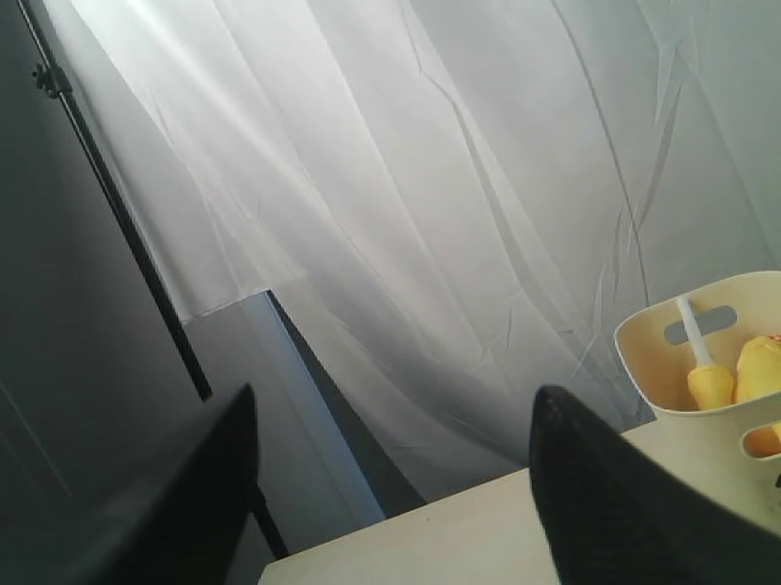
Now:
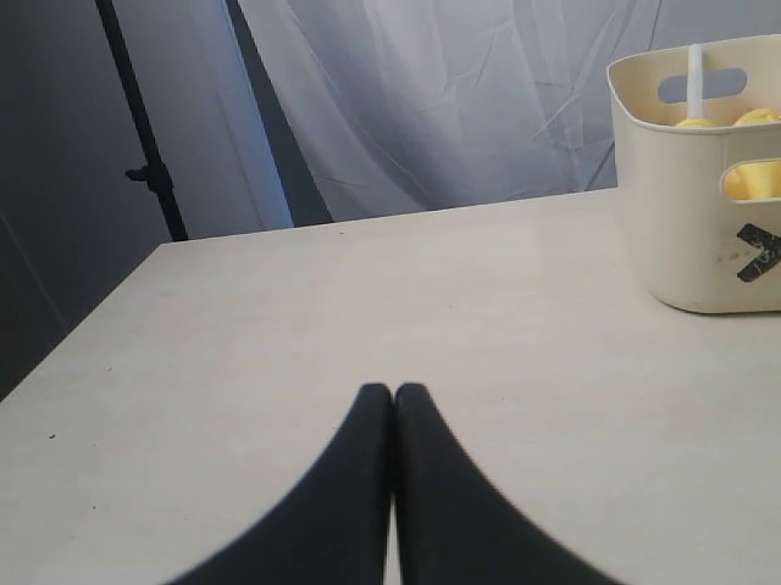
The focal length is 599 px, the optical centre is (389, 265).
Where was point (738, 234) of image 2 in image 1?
[776, 484]
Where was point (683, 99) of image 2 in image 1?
[688, 339]
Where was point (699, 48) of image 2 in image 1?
[685, 299]
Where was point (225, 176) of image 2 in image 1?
[304, 463]
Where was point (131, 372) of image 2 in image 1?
out of view
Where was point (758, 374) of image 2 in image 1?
out of view
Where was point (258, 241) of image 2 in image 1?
[354, 544]
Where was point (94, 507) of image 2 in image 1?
out of view
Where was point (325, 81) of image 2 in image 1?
[377, 367]
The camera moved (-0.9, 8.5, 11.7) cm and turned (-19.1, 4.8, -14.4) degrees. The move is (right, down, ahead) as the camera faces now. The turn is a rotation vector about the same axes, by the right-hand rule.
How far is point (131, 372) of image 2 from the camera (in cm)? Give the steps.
Match in image 1: out of view, so can't triangulate
Depth ≈ 52.0 cm
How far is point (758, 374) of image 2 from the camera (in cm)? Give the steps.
Match in image 1: out of view, so can't triangulate
Depth ≈ 38.2 cm
